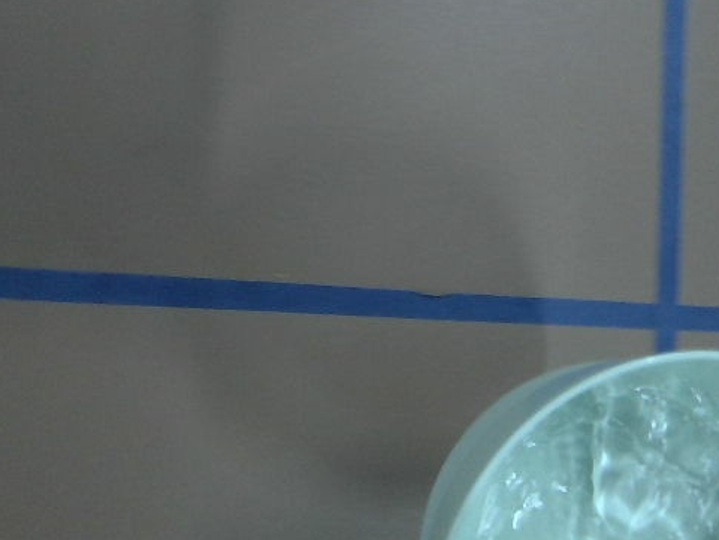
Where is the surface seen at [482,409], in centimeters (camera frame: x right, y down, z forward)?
(4.2, 4.8, 23.9)

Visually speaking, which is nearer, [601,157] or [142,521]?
[142,521]

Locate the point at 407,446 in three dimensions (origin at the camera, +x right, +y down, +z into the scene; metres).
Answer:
(0.016, 0.059, 0.235)

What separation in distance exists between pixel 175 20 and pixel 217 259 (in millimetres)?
74

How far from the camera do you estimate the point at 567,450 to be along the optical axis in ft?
0.675

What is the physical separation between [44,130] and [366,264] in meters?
0.105

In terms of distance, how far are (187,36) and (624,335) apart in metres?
0.179

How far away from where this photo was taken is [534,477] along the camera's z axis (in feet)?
0.672

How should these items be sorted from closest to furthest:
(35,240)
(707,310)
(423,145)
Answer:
(35,240)
(423,145)
(707,310)

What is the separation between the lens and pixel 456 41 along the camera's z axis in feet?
0.746

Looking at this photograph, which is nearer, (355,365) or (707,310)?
(355,365)

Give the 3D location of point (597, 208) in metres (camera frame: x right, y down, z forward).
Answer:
(0.084, -0.022, 0.242)

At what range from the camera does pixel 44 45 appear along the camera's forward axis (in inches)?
8.03

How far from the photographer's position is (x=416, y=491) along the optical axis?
23.6 centimetres

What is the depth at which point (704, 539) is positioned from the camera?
0.207m

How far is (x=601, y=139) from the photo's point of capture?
24.0cm

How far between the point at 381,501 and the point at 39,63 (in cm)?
17.4

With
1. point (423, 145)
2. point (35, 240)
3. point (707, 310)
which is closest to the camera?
point (35, 240)

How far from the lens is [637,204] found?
0.803 feet

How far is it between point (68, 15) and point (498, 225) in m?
0.149

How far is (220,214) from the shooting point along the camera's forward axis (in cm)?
21.7

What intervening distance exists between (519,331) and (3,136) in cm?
17.4

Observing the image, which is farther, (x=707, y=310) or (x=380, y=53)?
(x=707, y=310)
